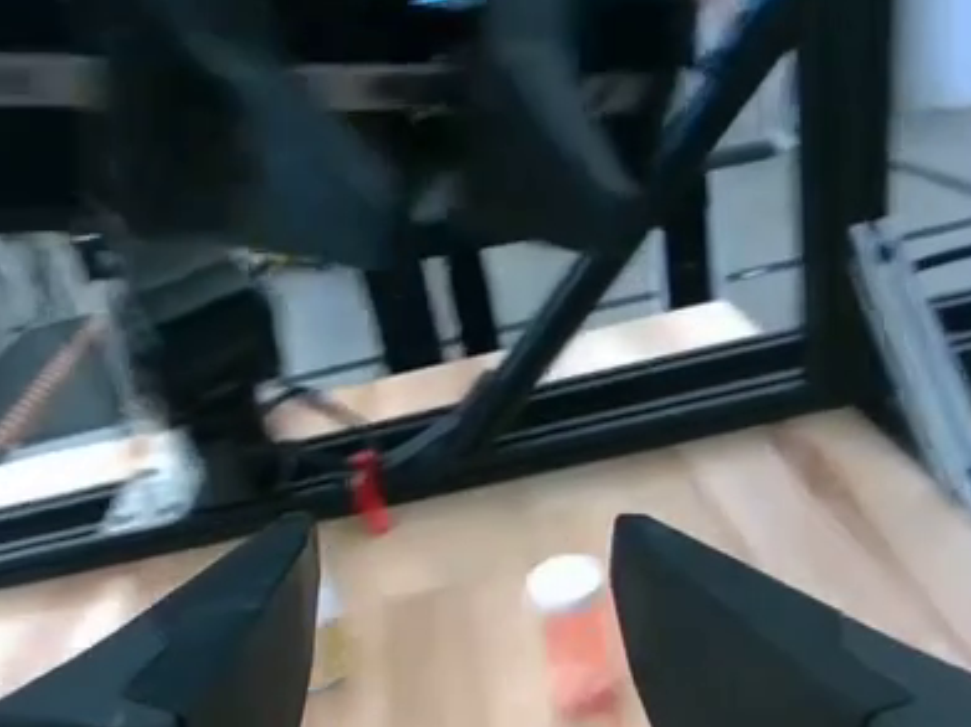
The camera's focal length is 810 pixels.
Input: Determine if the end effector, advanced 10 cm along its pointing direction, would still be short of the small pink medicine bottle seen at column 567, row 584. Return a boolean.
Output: true
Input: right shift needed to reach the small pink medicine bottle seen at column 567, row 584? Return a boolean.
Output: true
